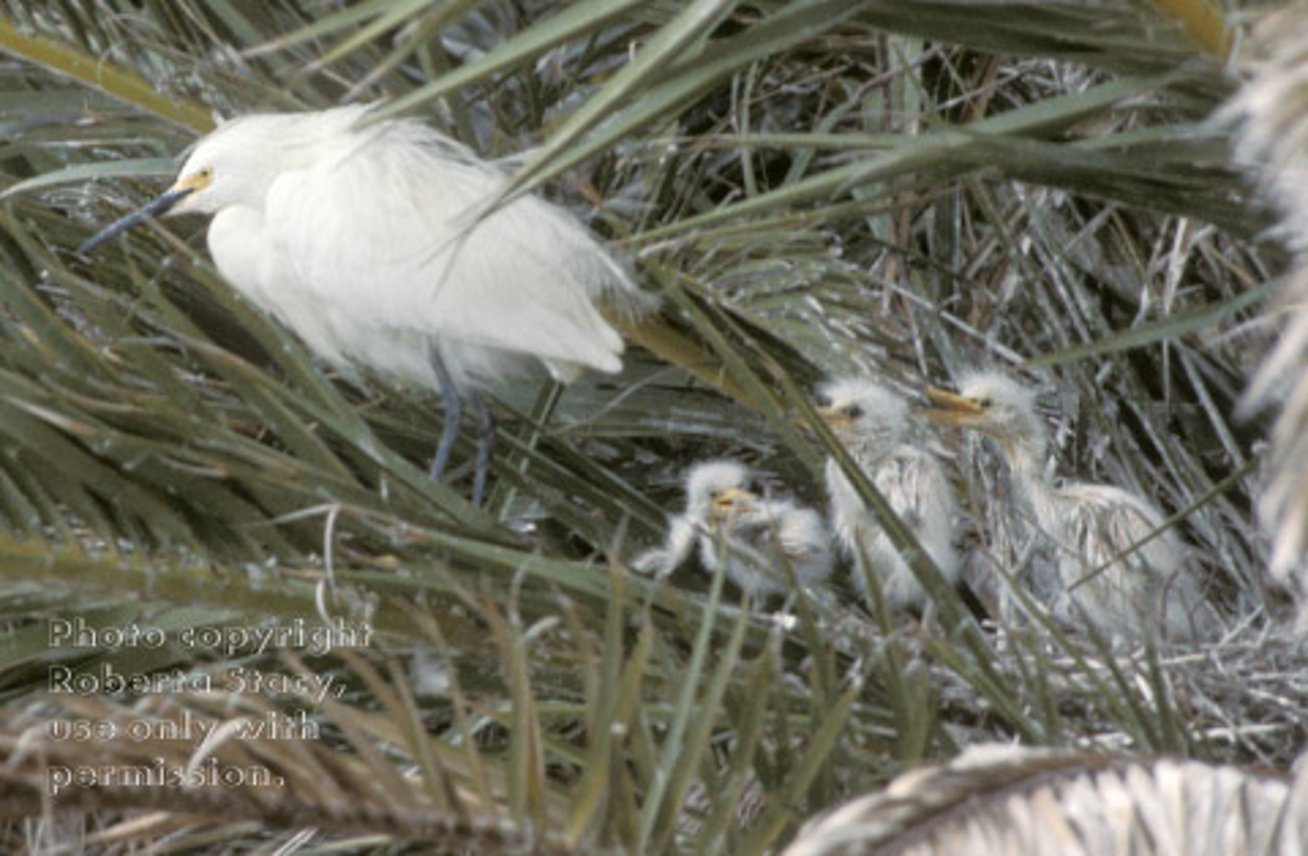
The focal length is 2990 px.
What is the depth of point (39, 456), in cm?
144.4
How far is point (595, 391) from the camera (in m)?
2.04
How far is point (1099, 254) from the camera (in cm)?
211.4
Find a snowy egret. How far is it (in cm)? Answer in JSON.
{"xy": [401, 254], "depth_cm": 188.5}
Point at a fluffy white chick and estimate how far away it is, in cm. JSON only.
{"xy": [745, 532], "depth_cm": 202.6}
